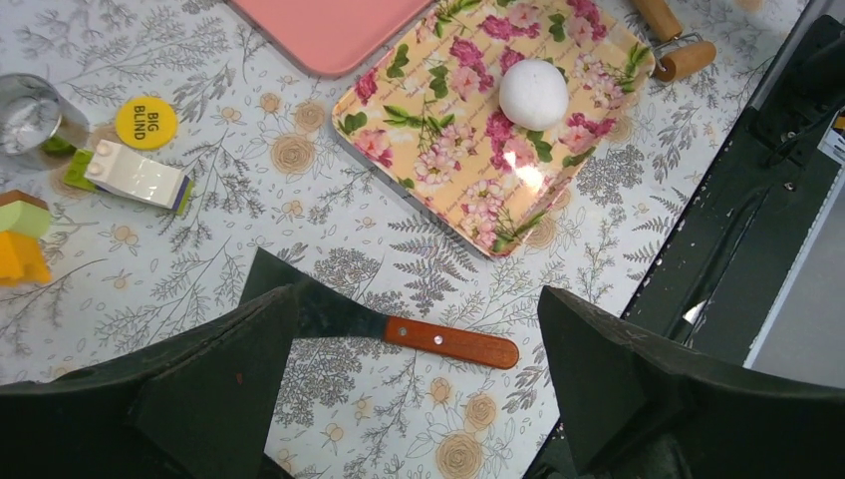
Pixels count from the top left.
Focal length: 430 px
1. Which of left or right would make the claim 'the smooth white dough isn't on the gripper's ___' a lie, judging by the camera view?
Right.
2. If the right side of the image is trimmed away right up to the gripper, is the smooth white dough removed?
Yes.
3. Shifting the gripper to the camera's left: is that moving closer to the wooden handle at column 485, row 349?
No.
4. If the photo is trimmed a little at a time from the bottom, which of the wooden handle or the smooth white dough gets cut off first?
The wooden handle.
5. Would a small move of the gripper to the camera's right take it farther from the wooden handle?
No.
